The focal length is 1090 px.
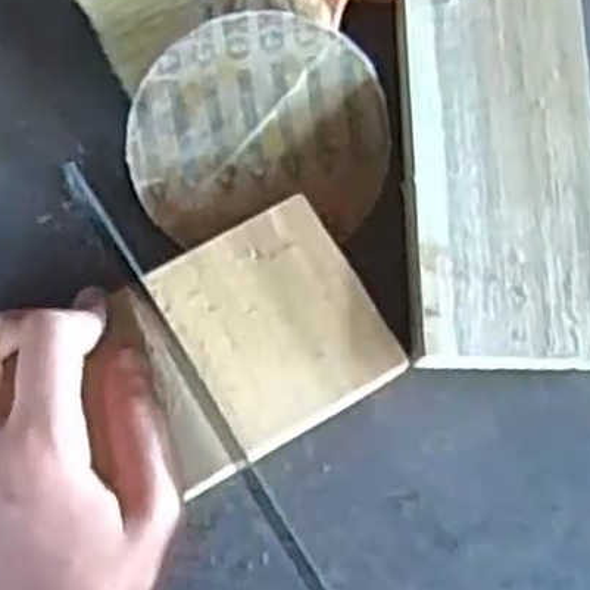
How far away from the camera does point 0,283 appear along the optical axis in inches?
15.02

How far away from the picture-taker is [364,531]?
36.5 cm

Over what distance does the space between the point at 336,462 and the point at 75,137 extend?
5.87 inches

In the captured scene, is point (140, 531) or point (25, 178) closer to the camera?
point (140, 531)

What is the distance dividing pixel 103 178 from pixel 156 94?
0.118ft

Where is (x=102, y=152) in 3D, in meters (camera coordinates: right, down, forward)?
(-0.070, -0.052, 0.394)

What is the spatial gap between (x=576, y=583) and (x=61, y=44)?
26.2cm

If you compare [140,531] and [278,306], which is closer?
[140,531]

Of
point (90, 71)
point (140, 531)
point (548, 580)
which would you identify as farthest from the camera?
point (90, 71)

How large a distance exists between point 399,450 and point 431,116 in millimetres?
117

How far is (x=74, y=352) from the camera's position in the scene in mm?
324

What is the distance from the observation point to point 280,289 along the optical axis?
1.201 ft

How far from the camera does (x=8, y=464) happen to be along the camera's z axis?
308 mm

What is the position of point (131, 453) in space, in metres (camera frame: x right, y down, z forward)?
(-0.049, 0.047, 0.328)

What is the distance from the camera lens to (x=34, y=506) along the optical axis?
0.31 meters

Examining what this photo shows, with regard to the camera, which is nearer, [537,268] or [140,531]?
[140,531]

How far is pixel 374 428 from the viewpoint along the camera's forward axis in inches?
14.76

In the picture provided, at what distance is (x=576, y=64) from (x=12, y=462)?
24.0 centimetres

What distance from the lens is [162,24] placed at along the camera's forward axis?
388 millimetres

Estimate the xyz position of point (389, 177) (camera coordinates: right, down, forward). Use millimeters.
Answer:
(34, -43, 398)

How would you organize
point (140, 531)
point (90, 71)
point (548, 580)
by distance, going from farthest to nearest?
point (90, 71)
point (548, 580)
point (140, 531)

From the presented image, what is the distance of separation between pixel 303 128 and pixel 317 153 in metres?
0.01

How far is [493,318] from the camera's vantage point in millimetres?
364
